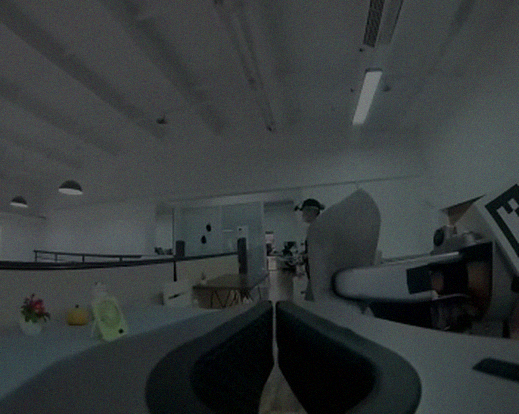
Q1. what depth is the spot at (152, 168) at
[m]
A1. I'd say 4.85 meters.

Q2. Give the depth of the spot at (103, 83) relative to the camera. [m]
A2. Estimated at 2.93 meters.

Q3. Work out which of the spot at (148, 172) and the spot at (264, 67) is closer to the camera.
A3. It's the spot at (264, 67).

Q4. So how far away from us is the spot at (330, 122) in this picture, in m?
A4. I'd estimate 4.15 meters.

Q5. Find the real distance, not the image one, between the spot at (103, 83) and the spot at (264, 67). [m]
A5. It comes to 2.67 meters.

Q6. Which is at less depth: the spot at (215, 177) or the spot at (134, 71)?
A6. Going with the spot at (134, 71).

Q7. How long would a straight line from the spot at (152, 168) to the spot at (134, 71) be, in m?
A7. Best guess: 2.43 meters.

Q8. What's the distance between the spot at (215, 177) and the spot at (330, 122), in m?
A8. roughly 2.61 meters

